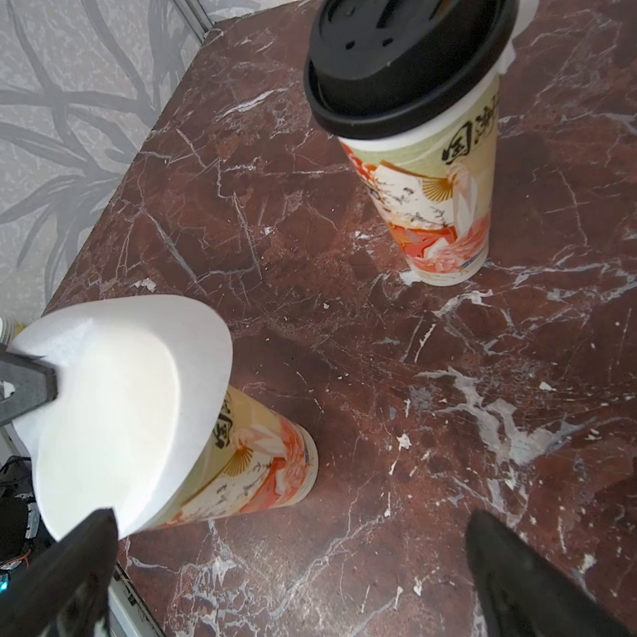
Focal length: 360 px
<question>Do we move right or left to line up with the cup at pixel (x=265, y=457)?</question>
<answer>Left.</answer>
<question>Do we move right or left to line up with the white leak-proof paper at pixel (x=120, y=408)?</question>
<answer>Left.</answer>
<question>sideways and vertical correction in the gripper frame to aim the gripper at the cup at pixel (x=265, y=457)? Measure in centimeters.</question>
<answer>Left: 1.4cm; down: 6.6cm.</answer>
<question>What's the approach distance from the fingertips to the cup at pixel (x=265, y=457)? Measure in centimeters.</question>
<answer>8.6cm.</answer>
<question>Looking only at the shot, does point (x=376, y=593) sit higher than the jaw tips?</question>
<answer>No.</answer>
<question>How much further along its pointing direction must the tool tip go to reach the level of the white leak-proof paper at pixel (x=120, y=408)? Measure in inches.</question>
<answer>2.2in.</answer>
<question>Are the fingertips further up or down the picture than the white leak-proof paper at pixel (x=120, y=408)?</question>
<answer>Down.</answer>
